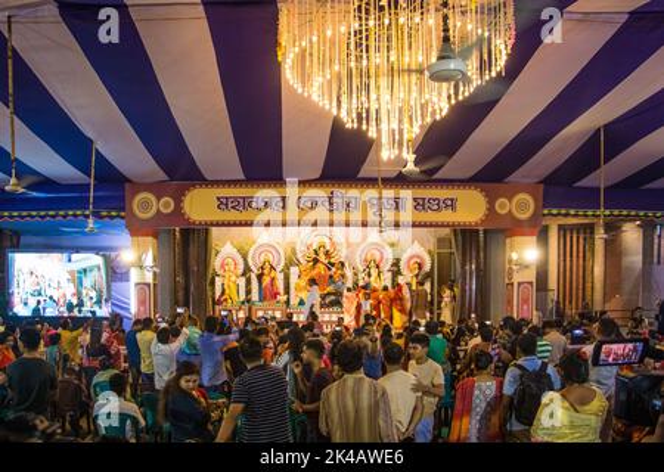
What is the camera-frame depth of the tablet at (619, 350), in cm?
399.7
